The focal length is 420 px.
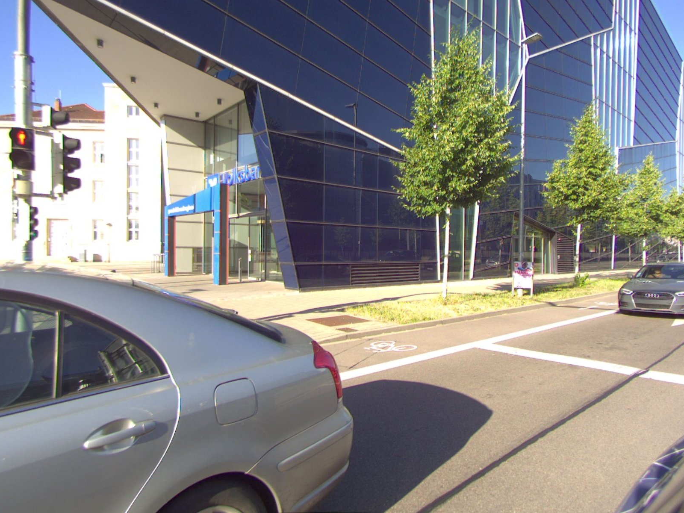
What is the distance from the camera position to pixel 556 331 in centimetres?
863

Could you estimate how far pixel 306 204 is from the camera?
558 inches

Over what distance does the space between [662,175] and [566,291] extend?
14490mm

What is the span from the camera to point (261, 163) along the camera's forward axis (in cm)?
1392

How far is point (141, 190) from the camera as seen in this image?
37540 millimetres

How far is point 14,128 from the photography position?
5.36 meters

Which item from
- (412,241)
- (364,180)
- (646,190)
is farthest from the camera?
(646,190)

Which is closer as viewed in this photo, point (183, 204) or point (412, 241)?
point (412, 241)

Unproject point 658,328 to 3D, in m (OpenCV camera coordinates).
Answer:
(6.57, 1.42, 9.09)

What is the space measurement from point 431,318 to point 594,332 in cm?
313

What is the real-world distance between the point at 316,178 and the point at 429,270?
713cm

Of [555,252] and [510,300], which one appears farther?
[555,252]

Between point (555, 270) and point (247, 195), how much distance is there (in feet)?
65.9

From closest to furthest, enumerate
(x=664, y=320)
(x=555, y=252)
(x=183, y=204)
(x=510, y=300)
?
(x=664, y=320), (x=510, y=300), (x=183, y=204), (x=555, y=252)

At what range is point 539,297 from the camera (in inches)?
547

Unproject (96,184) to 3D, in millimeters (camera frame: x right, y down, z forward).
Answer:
(-22855, -6474, 38528)

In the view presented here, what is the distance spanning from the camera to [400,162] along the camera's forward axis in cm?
1260

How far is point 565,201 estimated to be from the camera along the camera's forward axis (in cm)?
1894

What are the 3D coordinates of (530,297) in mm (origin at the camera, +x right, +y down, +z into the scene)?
(5841, 1220, 13433)

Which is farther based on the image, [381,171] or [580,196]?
[580,196]

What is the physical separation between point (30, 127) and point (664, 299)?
44.6 feet

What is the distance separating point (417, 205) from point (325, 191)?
4.04 m

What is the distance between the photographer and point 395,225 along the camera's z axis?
17201 mm
